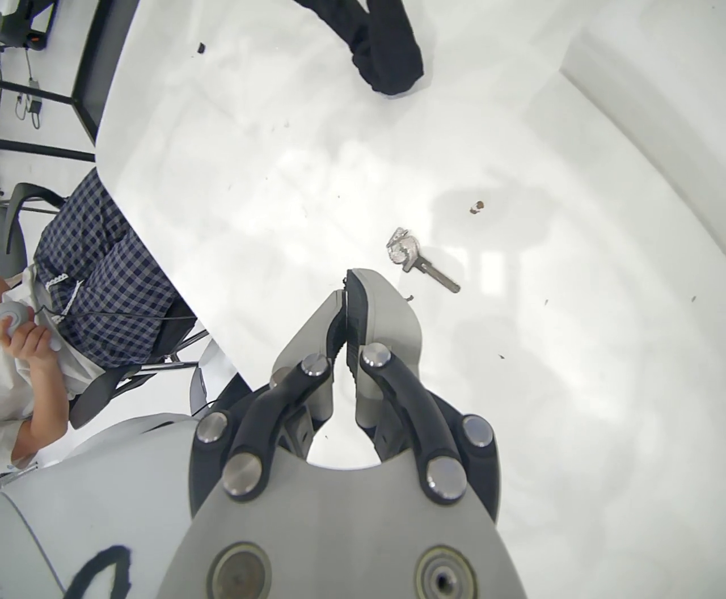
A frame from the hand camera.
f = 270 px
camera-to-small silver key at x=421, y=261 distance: 8.1in
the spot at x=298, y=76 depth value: 8.8in
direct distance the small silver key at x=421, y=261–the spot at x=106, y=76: 41.9in
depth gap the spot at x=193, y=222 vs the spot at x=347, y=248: 3.1in
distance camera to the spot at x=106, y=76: 27.4in
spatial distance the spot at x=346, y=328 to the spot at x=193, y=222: 11.3in
